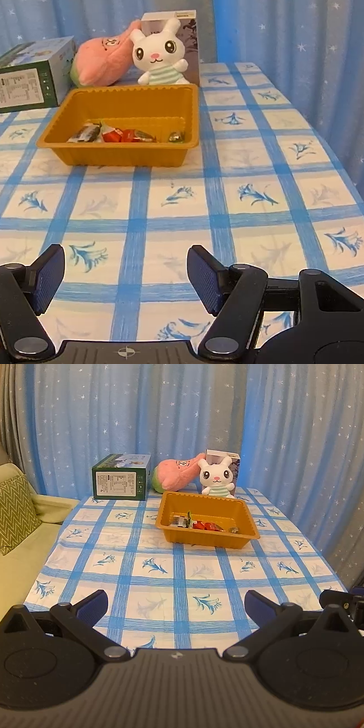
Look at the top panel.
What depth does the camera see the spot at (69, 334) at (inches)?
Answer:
12.8
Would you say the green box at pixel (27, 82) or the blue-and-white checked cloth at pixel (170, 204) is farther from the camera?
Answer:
green box
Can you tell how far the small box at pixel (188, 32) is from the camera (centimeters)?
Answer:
73.6
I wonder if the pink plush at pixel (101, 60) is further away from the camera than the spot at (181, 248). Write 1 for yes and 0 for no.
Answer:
1
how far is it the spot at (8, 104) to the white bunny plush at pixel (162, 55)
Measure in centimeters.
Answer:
42.6
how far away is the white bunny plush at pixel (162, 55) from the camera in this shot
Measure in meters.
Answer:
0.702
